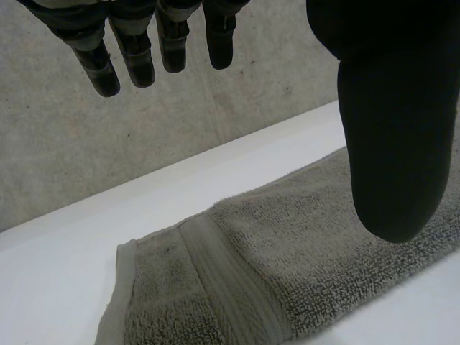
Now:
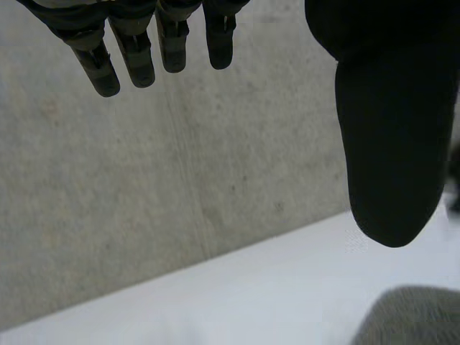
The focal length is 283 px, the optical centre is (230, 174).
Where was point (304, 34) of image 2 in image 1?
out of view
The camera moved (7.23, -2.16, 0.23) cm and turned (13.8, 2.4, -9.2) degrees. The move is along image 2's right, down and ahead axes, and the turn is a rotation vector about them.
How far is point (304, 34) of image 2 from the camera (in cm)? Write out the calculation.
Same point in image 1: out of view, so can't triangulate
Estimated depth ≈ 78.7 cm
